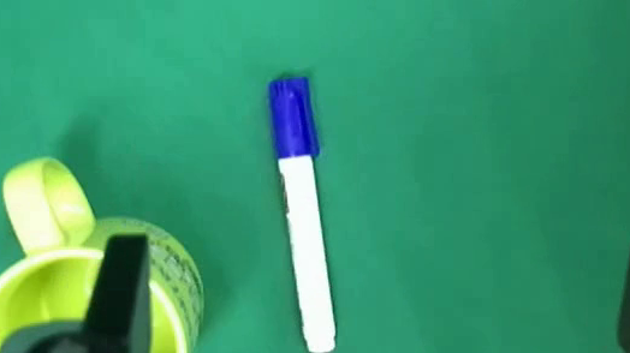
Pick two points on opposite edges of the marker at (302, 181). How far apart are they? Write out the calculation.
Real span ≈ 13.1 cm
Edge pixels: (287, 79), (327, 352)
Apparent span = √((327 - 287)² + (352 - 79)²) = 276 px
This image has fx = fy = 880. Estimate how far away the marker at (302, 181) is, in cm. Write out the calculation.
Distance = focal length · real span / apparent span = 880 · 13.1 / 276 = 41.8 cm
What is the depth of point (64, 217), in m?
0.409
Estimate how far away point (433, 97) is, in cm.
41.3
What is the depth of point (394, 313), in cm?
42.6
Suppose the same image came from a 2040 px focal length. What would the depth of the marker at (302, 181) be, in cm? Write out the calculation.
Distance = focal length · real span / apparent span = 2040 · 13.1 / 276 = 96.8 cm
